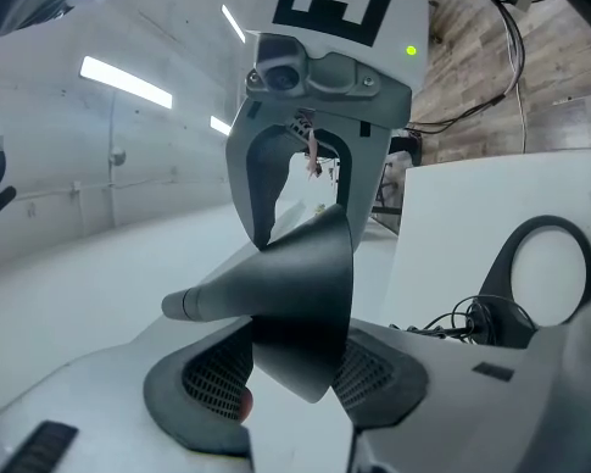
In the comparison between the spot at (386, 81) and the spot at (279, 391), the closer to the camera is the spot at (386, 81).
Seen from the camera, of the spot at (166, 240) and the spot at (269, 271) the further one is the spot at (166, 240).
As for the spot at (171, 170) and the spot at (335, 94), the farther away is the spot at (171, 170).
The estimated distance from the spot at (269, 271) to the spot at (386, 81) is 13.1 cm.
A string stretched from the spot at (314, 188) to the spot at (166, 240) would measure 380.3 cm.
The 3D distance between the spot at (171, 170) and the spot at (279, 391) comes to 310.1 cm.
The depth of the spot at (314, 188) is 445.6 cm.
